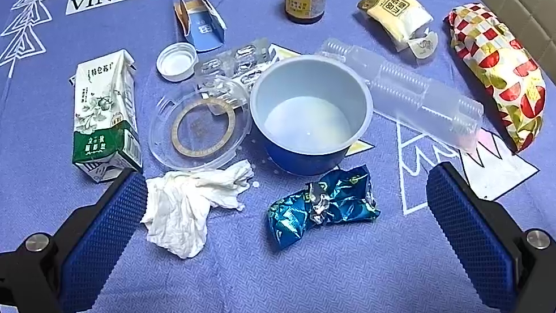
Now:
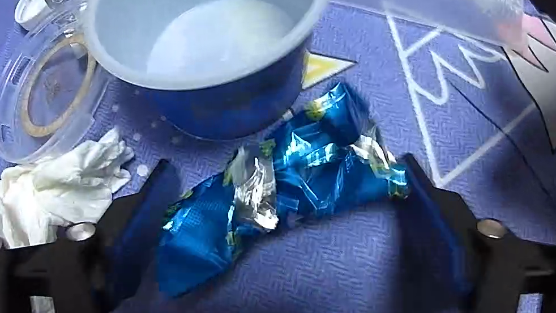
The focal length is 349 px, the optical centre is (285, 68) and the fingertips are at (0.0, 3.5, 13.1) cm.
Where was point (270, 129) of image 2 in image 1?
[325, 174]
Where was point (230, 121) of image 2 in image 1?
[310, 167]
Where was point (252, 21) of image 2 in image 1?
[323, 114]
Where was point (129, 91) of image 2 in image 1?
[249, 140]
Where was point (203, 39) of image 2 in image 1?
[295, 119]
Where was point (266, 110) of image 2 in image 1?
[326, 165]
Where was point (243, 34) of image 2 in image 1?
[318, 121]
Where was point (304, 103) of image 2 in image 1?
[344, 164]
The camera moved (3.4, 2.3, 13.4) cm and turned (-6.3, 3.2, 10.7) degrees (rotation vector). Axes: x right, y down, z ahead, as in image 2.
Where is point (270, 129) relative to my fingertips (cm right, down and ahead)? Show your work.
In image 1: (325, 174)
Lens distortion: small
With the camera's turn undone = (325, 174) rotated by (6.3, -3.2, -10.7) degrees = (320, 126)
Shift in x = 320 - 270 = 50 px
Pixels from centre = 320 - 285 = 35 px
Depth = (focal length * move right - pixels from centre * move ahead) / shift = (349 * 3.4 - 35 * 13.4) / 50 = (1186.6 - 469) / 50 = 717.6 / 50 = 14.4 cm
Right of the camera = (x - centre x) * depth / focal length = (270 - 285) * 14.4 / 349 = -0.6 cm
Down from the camera = (y - centre y) * depth / focal length = (129 - 68) * 14.4 / 349 = 2.5 cm
From the fingertips = (right, down, depth) - fingertips = (-0.6, 2.5, 14.4) - (0.0, 3.5, 13.1) = (-0.6, -1.0, 1.3) cm
Is that point where the fingertips would close? no
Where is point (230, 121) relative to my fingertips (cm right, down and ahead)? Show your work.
In image 1: (310, 167)
Lens distortion: small
With the camera's turn undone = (310, 167) rotated by (6.3, -3.2, -10.7) degrees = (304, 122)
Shift in x = 304 - 230 = 74 px
Pixels from centre = 304 - 285 = 19 px
Depth = (focal length * move right - pixels from centre * move ahead) / shift = (349 * 3.4 - 19 * 13.4) / 74 = (1186.6 - 254.6) / 74 = 932 / 74 = 12.6 cm
Right of the camera = (x - centre x) * depth / focal length = (230 - 285) * 12.6 / 349 = -2.0 cm
Down from the camera = (y - centre y) * depth / focal length = (121 - 68) * 12.6 / 349 = 1.9 cm
From the fingertips = (right, down, depth) - fingertips = (-2.0, 1.9, 12.6) - (0.0, 3.5, 13.1) = (-2.0, -1.6, -0.5) cm
Is that point where the fingertips would close? maybe
